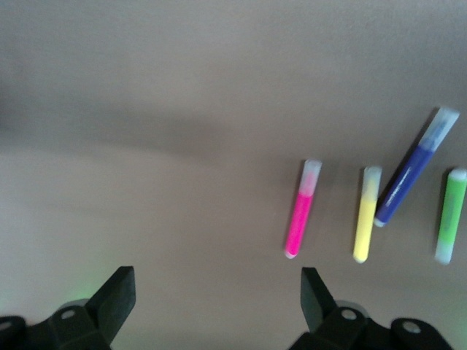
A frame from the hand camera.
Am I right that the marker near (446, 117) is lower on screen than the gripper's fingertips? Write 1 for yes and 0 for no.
0
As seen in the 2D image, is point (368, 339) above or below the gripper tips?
below
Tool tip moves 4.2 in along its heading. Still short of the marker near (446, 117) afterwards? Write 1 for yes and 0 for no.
0
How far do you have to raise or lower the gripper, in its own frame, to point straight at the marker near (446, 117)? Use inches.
up: 4.2 in
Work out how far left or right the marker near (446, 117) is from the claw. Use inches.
right: 7.2 in
